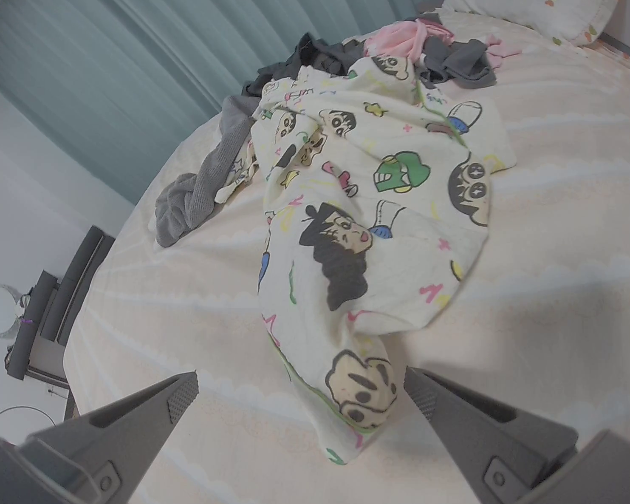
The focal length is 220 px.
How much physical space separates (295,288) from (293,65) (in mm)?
404

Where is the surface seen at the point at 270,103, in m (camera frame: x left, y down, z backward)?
(0.058, -0.207, -0.270)

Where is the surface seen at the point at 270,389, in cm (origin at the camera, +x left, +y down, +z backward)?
(2.9, 9.3, -13.1)

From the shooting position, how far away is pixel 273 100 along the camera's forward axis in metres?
0.26

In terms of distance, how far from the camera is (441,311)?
0.361 ft

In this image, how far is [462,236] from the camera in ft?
0.40

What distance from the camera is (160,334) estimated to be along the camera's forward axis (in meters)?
0.22

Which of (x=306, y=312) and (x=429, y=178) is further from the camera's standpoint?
(x=429, y=178)

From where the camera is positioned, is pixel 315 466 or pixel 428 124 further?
pixel 428 124

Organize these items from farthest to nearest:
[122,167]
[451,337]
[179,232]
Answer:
[122,167], [179,232], [451,337]

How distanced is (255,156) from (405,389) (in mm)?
343

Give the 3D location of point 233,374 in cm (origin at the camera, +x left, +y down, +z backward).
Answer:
(6.3, 9.6, -15.0)

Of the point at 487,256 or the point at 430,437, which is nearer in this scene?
the point at 430,437

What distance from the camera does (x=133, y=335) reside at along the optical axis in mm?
257

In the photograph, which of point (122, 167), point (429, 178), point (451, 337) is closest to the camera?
point (451, 337)

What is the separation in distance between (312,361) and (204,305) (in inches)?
6.24

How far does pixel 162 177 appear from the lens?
83.3 cm

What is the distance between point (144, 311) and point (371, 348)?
0.34 meters

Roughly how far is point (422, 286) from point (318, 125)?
186mm

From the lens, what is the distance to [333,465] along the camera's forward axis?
0.290 ft

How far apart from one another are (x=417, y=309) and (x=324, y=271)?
0.180 feet

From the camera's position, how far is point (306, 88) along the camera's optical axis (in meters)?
0.22

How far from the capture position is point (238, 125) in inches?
12.96
